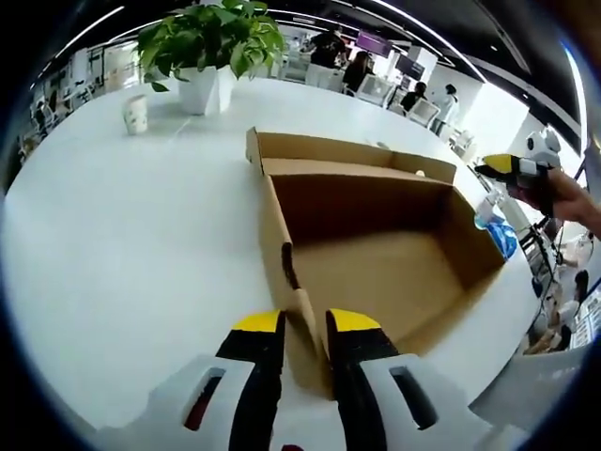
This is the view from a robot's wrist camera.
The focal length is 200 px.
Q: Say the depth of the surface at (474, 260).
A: I'd estimate 22.0 centimeters.
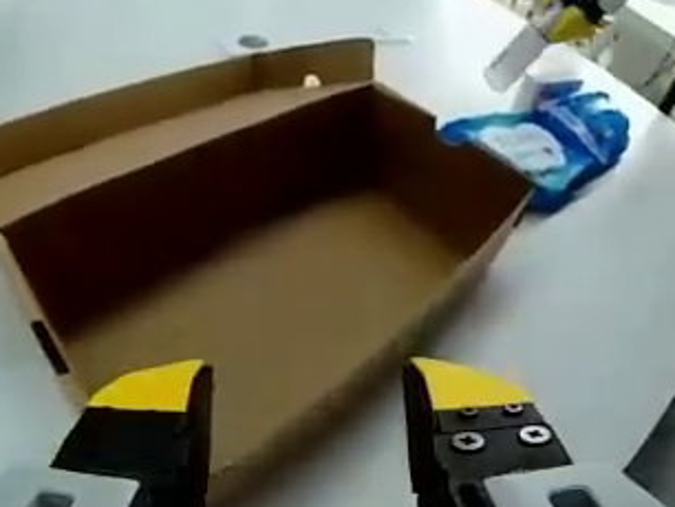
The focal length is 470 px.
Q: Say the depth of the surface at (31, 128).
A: I'd estimate 30.0 centimeters.
